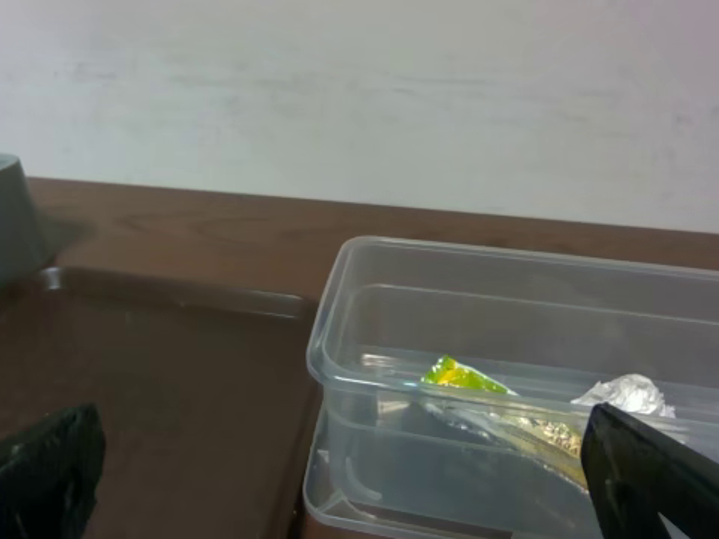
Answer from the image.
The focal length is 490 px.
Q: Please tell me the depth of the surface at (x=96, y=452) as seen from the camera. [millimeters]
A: Around 92 millimeters.
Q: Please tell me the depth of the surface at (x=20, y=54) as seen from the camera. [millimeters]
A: Around 582 millimeters.
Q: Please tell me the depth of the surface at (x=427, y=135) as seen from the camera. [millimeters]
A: Around 571 millimeters.
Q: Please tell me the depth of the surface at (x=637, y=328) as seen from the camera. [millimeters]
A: Around 322 millimeters.
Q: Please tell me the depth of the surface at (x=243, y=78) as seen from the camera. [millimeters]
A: Around 563 millimeters.
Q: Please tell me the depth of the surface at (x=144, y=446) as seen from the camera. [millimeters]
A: Around 284 millimeters.
